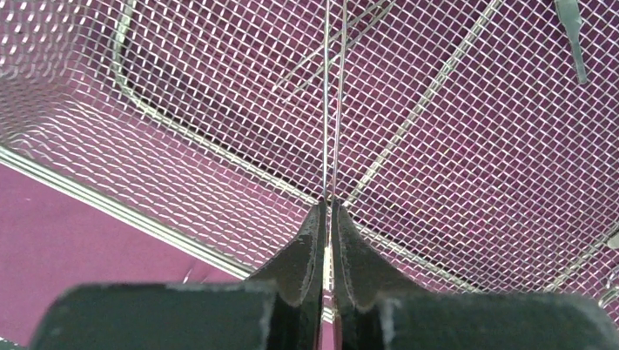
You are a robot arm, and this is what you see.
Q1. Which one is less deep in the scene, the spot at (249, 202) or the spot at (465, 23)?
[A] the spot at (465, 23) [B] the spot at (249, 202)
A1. A

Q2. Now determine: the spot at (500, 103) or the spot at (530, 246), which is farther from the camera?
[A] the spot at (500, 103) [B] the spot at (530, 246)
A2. B

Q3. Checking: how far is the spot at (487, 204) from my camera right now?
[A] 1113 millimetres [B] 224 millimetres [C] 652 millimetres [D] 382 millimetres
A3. B

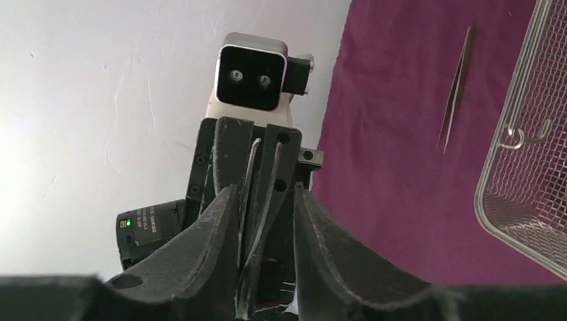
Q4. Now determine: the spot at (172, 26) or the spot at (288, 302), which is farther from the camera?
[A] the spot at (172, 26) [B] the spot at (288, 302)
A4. A

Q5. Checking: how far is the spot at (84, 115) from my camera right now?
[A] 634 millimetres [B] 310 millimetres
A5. A

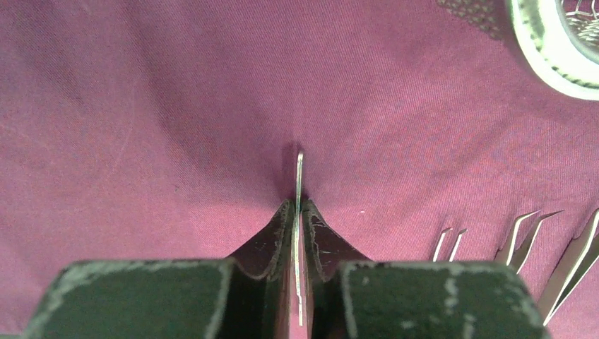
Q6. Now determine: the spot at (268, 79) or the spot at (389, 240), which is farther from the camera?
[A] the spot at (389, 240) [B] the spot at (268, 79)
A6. A

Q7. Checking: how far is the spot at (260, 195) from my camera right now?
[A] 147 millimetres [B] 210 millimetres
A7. A

